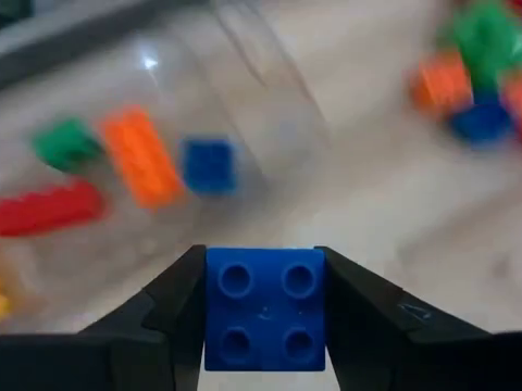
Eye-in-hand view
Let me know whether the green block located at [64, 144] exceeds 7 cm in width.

no

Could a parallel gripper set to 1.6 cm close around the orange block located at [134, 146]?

no

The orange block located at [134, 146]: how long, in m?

Best guess, 0.066 m.

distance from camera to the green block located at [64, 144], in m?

Roughly 0.212 m.

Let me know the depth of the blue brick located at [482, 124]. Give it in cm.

Close to 24.5 cm.

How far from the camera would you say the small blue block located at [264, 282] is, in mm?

Its depth is about 87 mm.

